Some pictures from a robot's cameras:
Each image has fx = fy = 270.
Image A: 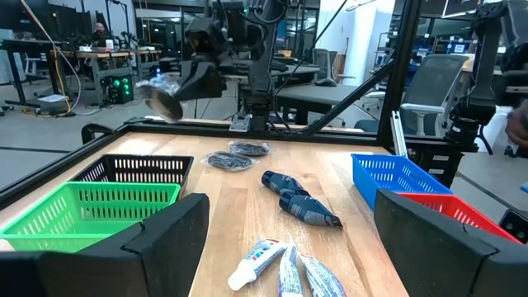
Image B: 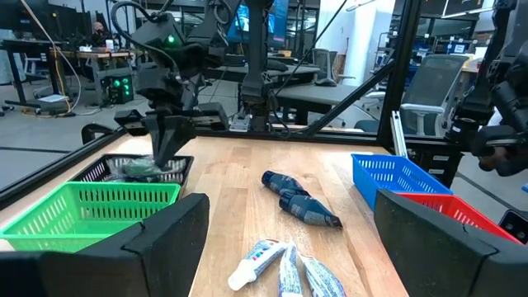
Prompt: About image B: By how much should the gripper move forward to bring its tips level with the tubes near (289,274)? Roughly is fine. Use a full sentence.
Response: The forward offset of the tubes near (289,274) from the gripper's fingertips along the gripper's axis is 12 centimeters.

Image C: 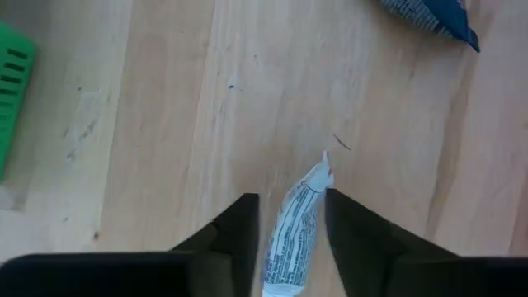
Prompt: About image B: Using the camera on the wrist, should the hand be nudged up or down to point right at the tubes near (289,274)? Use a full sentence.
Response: For the fingers to point right at the tubes near (289,274), the wrist-cam view says move down.

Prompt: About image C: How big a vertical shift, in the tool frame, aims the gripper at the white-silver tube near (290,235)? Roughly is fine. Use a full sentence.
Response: Relative to where the jaws point in the wrist view, the white-silver tube near (290,235) is 3 centimeters down.

